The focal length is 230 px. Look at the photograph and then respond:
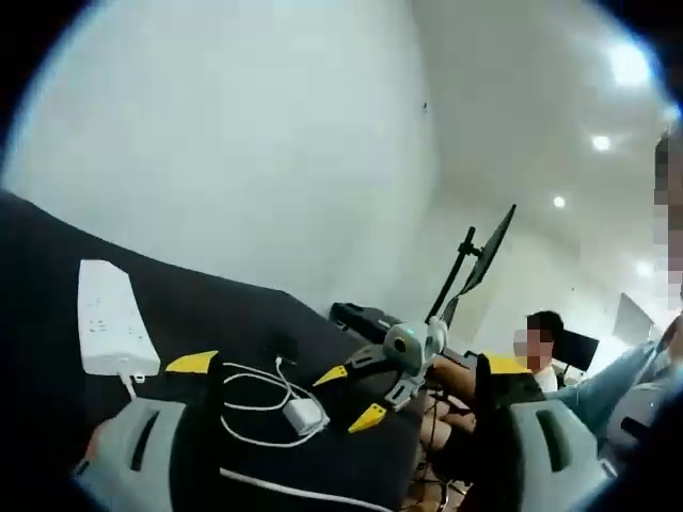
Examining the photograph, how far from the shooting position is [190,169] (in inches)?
16.83

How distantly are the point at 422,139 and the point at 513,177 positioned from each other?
120.7 centimetres

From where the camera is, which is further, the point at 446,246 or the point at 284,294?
the point at 446,246

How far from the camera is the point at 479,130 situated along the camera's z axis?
152.9 centimetres

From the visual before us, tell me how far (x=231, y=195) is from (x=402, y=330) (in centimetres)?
55.7

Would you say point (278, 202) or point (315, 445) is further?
point (278, 202)

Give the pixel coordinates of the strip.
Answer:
(112, 318)

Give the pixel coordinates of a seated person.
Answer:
[539, 348]

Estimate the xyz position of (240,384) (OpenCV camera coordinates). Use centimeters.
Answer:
(-14.8, 17.8, 25.7)

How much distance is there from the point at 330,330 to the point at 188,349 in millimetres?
572

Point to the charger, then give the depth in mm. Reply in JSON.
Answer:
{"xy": [304, 415], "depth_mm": 229}

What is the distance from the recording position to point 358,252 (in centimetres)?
137.7

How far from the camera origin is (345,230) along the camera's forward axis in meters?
1.156

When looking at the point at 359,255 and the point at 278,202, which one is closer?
the point at 278,202

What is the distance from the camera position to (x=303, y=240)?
0.916m

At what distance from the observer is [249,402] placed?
0.231 metres

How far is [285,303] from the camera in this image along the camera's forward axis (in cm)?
79.7

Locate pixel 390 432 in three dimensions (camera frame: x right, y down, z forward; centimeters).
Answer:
(7.7, 30.2, 30.0)

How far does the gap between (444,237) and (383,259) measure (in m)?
0.935

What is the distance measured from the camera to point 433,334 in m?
0.284
